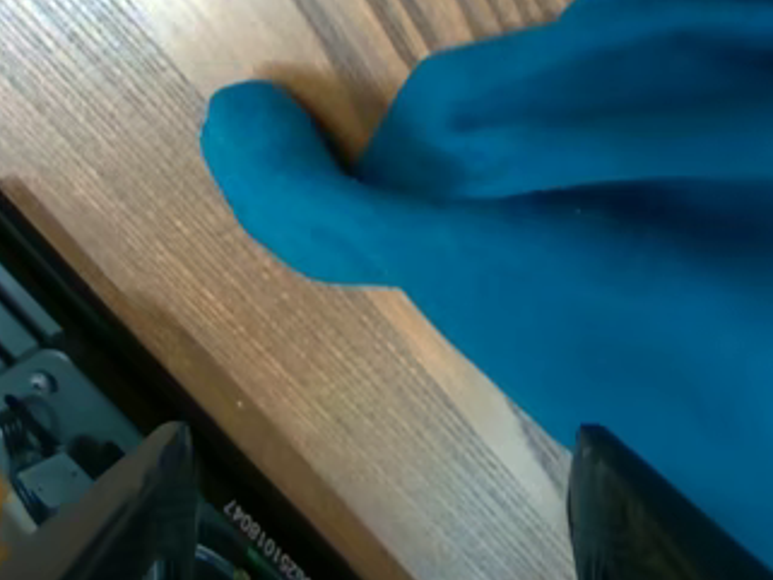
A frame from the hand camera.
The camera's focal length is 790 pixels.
Operator: Camera view: the blue garment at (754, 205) left or right of the gripper?
Robot: right
Operator: If the hand keeps moving straight where it points, how far until the fingertips are level with the blue garment?
Robot: 9.2 cm
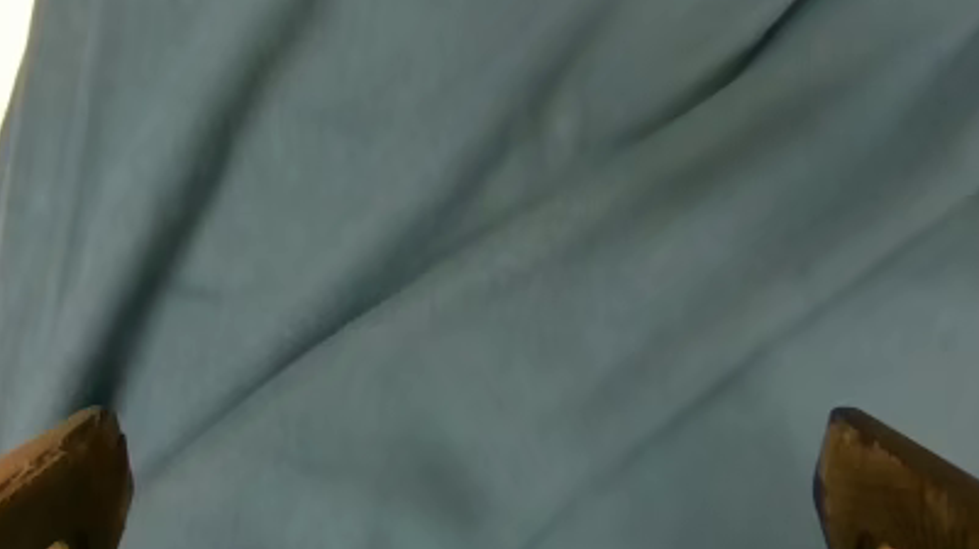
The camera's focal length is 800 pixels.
Operator: Camera view: the dark cloth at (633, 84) left or right of the gripper?
Robot: right
Operator: If the hand keeps moving straight where it points, how far until the fingertips are level with the dark cloth?
Robot: 20.1 cm
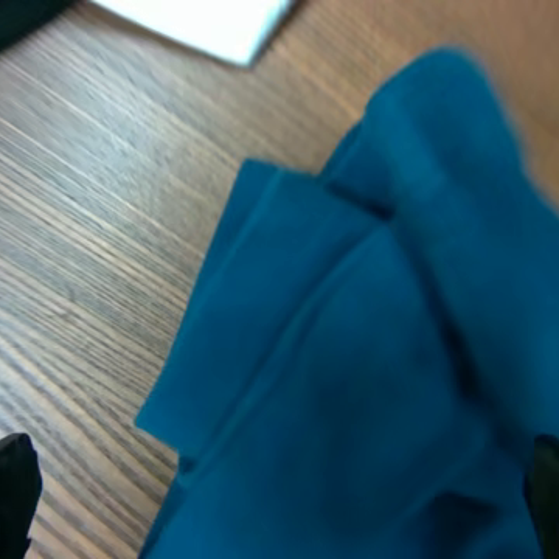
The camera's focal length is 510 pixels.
Operator: Camera view: the blue garment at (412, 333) left or right of the gripper?
Robot: right
Operator: If the hand keeps moving straight where it points, how far until the fingertips are level with the blue garment?
Robot: 7.6 cm
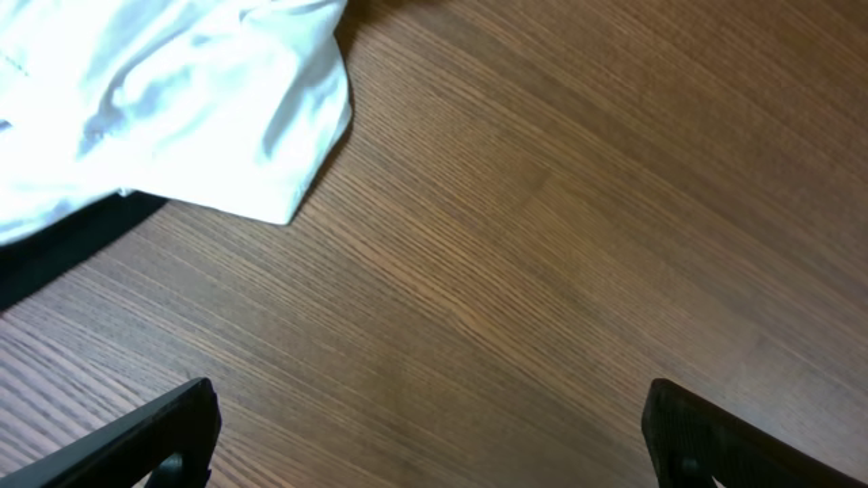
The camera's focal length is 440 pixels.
Operator: Camera view: the white garment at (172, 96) left or right of the gripper?
Robot: left
Operator: If the hand keeps moving straight where it points, how far until the fingertips are level with the white garment?
Robot: 12.9 cm
